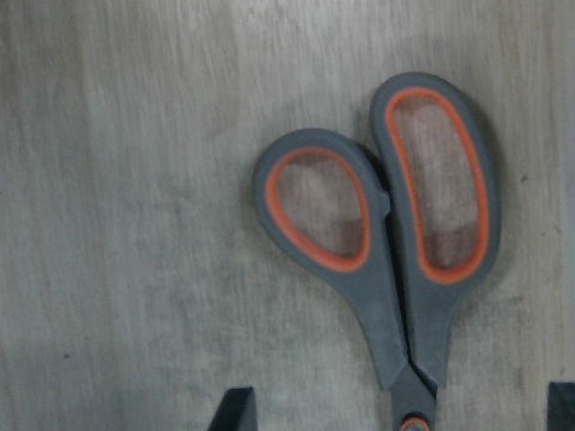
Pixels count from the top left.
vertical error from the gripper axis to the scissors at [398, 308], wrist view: 1.9 cm up
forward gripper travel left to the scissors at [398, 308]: 2.8 cm
